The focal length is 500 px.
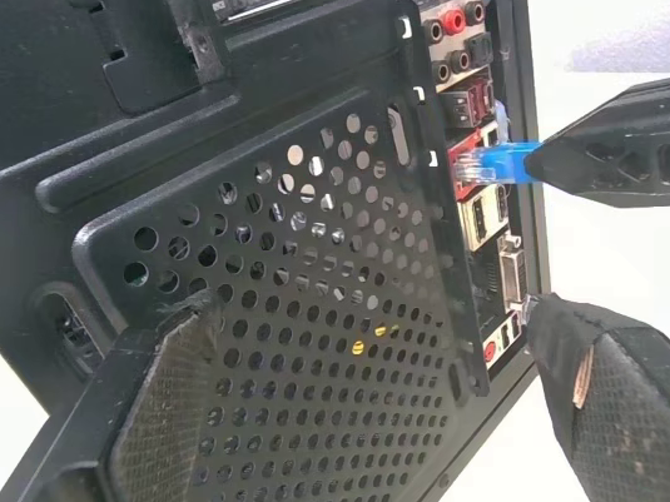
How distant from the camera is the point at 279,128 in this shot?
12.0 centimetres

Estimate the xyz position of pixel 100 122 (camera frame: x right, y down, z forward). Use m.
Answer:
(-0.045, -0.025, 0.094)

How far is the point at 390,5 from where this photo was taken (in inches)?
5.47

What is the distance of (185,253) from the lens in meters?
0.108

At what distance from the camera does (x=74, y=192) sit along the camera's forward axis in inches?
3.64

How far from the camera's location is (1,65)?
0.083 m

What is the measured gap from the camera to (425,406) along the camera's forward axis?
0.621ft

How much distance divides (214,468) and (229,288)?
4.7 cm

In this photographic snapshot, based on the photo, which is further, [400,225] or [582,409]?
[400,225]

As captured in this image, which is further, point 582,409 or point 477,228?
point 477,228

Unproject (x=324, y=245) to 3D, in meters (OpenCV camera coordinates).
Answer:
(-0.003, -0.001, 0.135)

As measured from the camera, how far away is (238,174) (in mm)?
113

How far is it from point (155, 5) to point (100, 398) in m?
0.075

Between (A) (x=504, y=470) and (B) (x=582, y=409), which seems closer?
(B) (x=582, y=409)

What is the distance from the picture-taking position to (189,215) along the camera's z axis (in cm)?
10.7

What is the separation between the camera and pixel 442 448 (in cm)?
20.5

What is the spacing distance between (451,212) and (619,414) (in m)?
0.108

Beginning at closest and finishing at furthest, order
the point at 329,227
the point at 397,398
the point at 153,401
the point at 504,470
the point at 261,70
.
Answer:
the point at 153,401 < the point at 261,70 < the point at 329,227 < the point at 397,398 < the point at 504,470

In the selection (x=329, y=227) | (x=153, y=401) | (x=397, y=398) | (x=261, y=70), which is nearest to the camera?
(x=153, y=401)

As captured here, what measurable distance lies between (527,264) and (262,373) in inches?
5.58

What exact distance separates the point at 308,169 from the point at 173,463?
7.8 centimetres

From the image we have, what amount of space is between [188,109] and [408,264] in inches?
3.42

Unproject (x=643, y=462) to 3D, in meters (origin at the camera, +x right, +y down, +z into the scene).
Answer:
(0.040, 0.028, 0.062)
